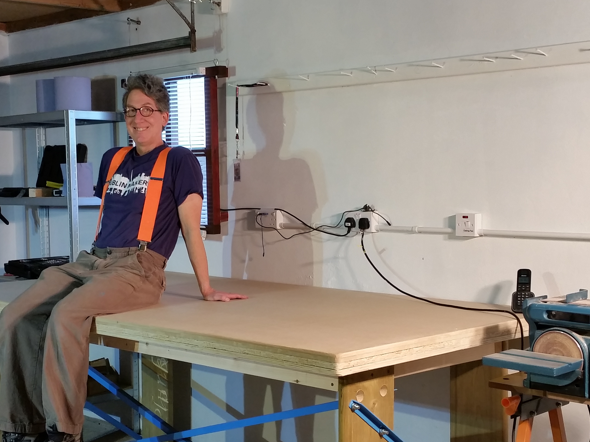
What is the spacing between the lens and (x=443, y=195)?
3.55 meters

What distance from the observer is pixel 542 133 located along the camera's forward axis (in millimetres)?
3266

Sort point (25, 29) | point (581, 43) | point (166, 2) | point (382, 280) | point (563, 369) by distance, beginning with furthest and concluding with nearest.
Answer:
point (25, 29) → point (166, 2) → point (382, 280) → point (581, 43) → point (563, 369)

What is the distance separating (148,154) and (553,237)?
1.58 metres

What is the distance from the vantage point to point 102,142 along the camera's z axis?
5.13 metres

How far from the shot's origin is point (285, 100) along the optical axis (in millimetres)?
4108

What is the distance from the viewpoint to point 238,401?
447cm

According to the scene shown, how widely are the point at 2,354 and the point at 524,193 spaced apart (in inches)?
79.8

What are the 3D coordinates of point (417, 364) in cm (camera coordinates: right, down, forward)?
(39, 46, 281)

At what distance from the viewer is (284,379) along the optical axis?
246cm

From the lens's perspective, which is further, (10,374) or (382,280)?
(382,280)

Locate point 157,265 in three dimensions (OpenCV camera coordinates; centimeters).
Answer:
(-54, 17, 339)

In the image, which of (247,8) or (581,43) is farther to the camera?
(247,8)

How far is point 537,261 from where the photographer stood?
329cm

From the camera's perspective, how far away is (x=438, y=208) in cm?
357

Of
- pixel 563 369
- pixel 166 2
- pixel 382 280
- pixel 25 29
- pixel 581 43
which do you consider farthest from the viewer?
pixel 25 29

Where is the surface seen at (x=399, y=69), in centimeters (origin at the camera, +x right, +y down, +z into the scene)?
(42, -62, 358)

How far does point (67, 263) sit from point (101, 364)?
5.47ft

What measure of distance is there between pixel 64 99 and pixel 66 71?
25.0 inches

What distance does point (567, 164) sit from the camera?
10.5 feet

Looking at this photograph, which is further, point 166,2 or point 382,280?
point 166,2

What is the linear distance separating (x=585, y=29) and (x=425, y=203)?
35.6 inches

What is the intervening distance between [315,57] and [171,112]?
98 centimetres
